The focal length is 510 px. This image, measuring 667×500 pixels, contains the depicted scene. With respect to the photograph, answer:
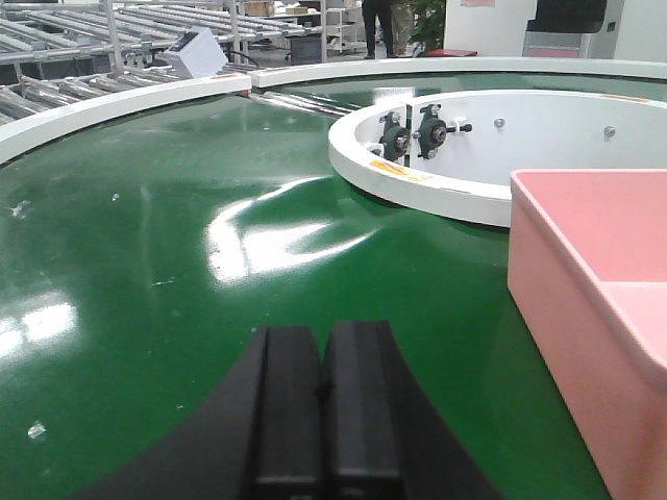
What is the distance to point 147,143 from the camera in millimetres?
901

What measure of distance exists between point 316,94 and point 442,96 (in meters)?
0.355

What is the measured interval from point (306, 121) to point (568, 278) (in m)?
0.781

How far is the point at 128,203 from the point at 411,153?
571mm

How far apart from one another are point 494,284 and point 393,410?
389 millimetres

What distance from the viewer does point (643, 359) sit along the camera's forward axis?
8.96 inches

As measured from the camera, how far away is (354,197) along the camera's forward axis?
65.3cm

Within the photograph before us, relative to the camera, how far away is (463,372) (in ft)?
1.166

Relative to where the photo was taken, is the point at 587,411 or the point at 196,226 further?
the point at 196,226

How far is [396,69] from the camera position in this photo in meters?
1.522

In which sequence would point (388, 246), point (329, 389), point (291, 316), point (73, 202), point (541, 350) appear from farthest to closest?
point (73, 202) > point (388, 246) > point (291, 316) > point (541, 350) > point (329, 389)

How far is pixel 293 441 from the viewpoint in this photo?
7.8 centimetres

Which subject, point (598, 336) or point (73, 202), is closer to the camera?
point (598, 336)

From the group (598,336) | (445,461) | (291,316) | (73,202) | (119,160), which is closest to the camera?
(445,461)

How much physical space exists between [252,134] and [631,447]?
802mm

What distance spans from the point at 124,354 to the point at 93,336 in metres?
0.038

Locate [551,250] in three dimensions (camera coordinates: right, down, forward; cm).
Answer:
(14.6, 1.4, 33.2)

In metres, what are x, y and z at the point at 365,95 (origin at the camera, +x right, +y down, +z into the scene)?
(0.103, -0.323, 1.256)

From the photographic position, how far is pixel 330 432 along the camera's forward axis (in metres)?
0.100

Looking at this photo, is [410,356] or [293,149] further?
[293,149]

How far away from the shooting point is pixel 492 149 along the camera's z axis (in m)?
1.074

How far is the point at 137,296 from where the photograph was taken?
1.485 feet

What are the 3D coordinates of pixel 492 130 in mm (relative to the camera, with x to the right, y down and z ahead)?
(347, -199, 1061)
